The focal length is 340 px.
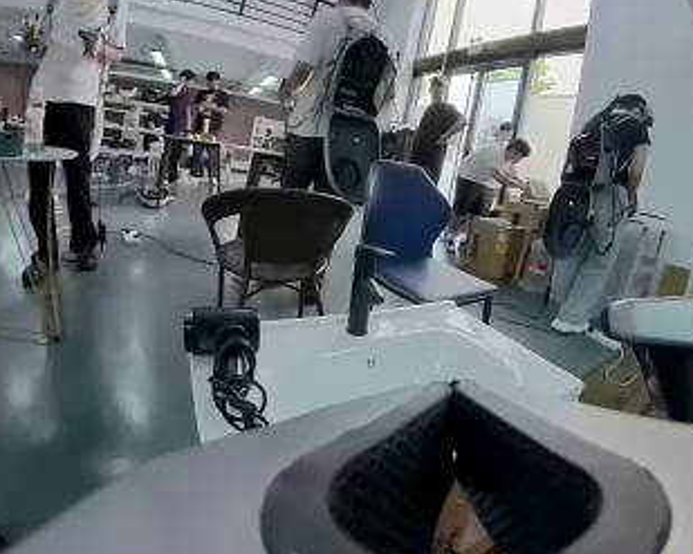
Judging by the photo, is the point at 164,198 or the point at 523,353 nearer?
the point at 523,353

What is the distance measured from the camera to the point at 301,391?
531 mm

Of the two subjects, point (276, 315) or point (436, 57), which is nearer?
point (276, 315)

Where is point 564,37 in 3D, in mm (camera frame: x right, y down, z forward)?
(2184, -2516, 2473)

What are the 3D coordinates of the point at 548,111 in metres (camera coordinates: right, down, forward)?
(2.120, -1.769, 2.894)

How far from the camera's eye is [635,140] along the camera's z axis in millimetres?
1325

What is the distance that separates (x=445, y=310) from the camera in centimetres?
81.8

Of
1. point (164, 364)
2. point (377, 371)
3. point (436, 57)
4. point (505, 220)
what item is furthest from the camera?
point (436, 57)

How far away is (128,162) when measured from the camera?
13.734ft

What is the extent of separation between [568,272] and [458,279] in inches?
45.88

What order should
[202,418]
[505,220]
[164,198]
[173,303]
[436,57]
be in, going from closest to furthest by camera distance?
[202,418] < [173,303] < [505,220] < [164,198] < [436,57]

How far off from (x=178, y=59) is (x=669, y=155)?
6818 mm

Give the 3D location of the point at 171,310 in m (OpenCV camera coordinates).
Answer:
(-0.815, 0.171, 1.609)

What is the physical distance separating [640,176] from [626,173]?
9.0 centimetres

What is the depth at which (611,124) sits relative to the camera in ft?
4.531

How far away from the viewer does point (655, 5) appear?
1.425 meters

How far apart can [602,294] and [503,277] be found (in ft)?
3.051

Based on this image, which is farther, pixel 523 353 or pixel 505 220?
pixel 505 220

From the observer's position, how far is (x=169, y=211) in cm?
317.5

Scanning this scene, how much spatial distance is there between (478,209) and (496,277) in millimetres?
778

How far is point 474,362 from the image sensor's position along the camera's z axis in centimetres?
63.1

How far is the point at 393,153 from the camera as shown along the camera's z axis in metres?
4.596

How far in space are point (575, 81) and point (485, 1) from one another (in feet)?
6.878
